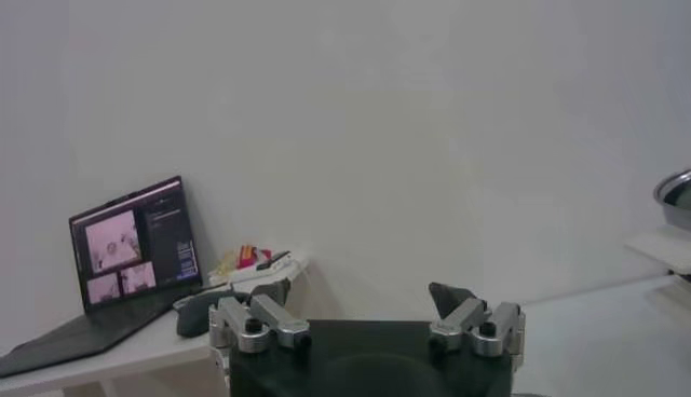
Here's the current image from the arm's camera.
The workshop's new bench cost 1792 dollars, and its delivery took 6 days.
Find which of the spot at pixel column 133, row 177 and the spot at pixel column 563, row 144 lies farther from the camera.
the spot at pixel column 133, row 177

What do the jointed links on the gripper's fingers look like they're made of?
They look like they're made of silvery metal.

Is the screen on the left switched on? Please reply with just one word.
Yes

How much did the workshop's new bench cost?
The new bench cost 1792 dollars.

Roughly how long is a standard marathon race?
About 42 kilometres

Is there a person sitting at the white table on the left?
No, nobody is sitting there.

